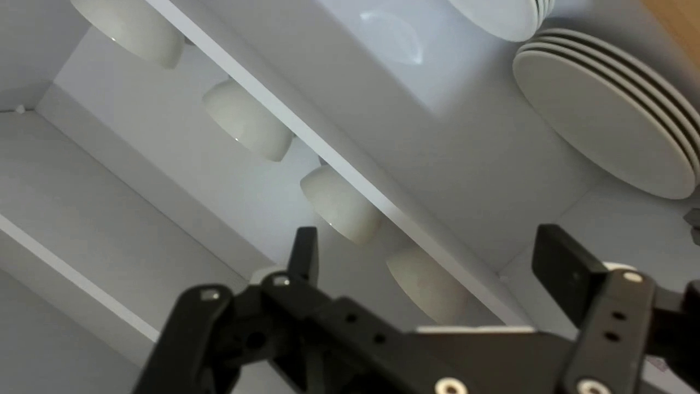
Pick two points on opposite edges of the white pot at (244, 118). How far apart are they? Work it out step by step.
Physical span ≈ 12.9 cm
Edges: (211, 89), (284, 154)
Span in pixels = sqrt((284 - 211)^2 + (154 - 89)^2) = 98 px
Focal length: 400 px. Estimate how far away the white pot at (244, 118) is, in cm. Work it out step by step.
Distance from the camera = focal length * physical span / span in pixels = 400 * 12.9 / 98 = 52.7 cm
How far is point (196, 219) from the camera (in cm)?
70.9
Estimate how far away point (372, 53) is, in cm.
63.8
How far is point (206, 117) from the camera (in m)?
0.66
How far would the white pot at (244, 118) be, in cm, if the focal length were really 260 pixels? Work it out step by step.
Distance from the camera = focal length * physical span / span in pixels = 260 * 12.9 / 98 = 34.2 cm
